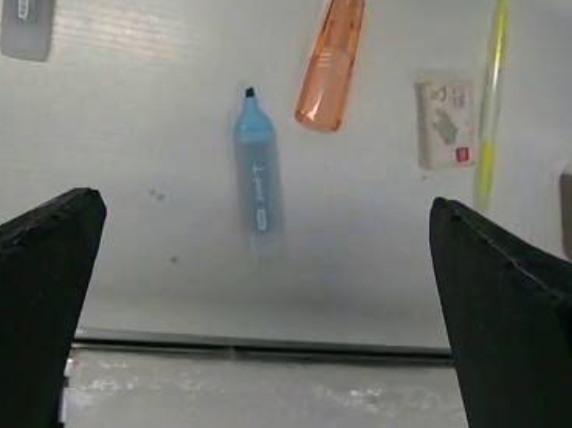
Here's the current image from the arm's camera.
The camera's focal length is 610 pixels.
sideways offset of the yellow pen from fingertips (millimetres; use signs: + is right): 137
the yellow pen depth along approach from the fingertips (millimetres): 216
